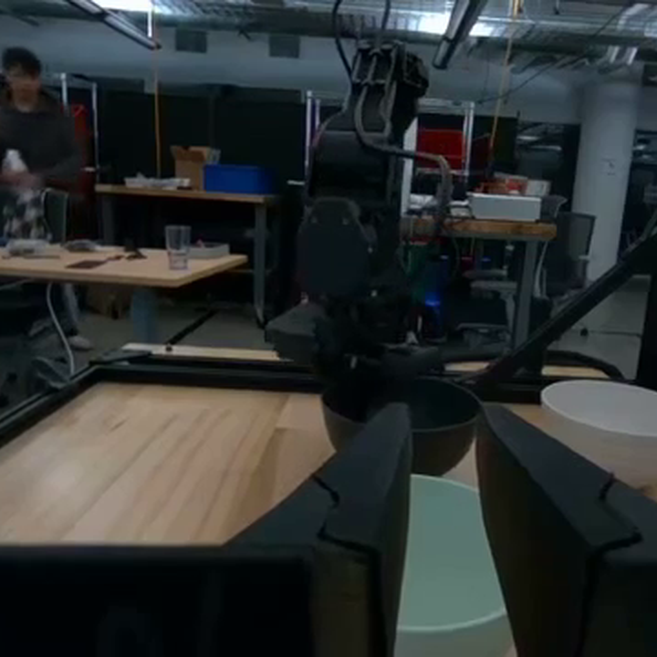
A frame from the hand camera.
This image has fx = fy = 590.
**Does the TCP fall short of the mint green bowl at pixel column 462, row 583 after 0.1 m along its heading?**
yes

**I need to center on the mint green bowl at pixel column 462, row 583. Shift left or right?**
right

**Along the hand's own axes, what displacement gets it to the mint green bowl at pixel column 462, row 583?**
right: 0.029 m; down: 0.222 m; forward: 0.203 m

